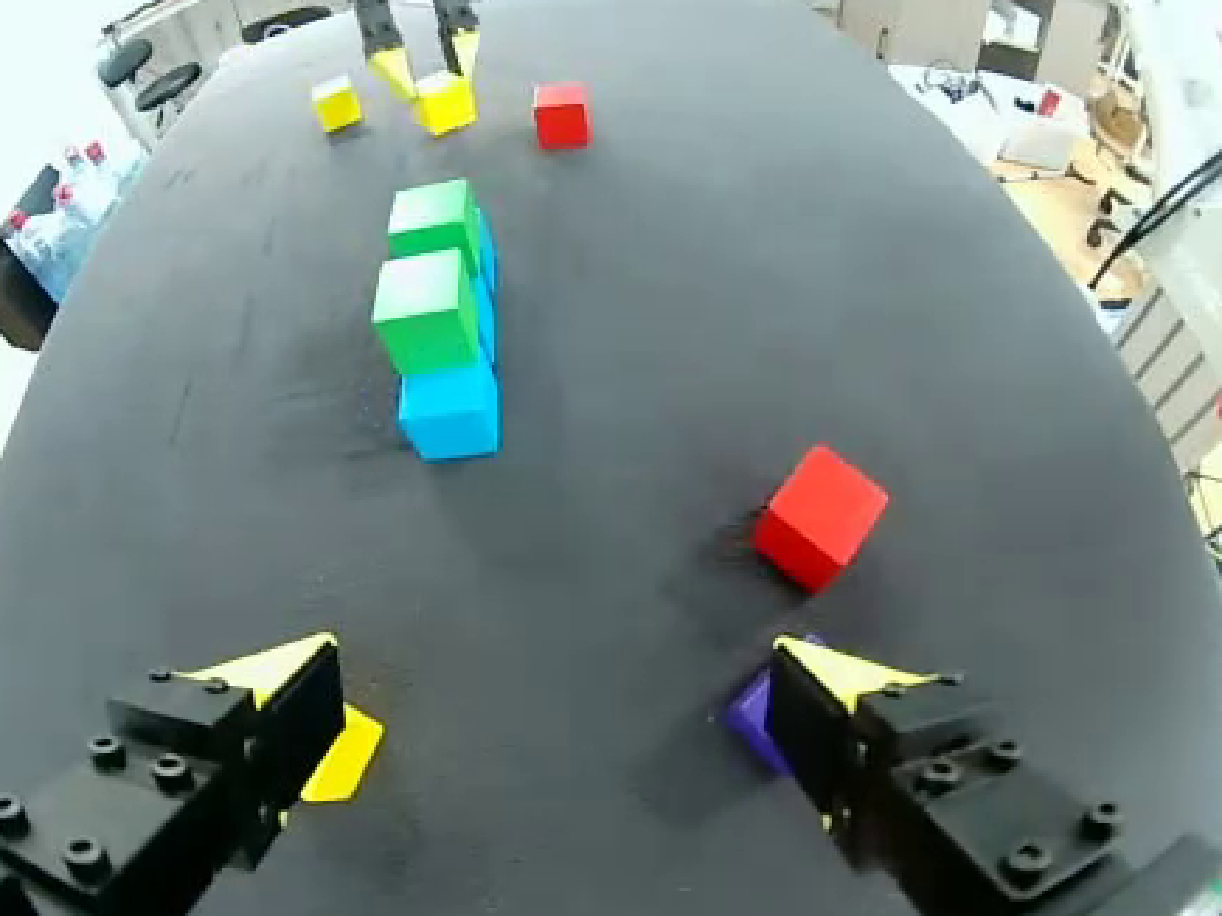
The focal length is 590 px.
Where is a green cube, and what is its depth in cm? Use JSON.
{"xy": [422, 318], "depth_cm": 18.6}
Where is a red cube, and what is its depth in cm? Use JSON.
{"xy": [821, 515], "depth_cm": 16.3}
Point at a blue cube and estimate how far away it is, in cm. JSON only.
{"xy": [448, 406], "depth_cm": 20.0}
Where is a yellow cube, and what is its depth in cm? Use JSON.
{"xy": [448, 96], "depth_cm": 32.7}
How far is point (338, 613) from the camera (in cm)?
19.6
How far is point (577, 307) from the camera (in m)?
0.257
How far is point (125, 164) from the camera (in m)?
1.439
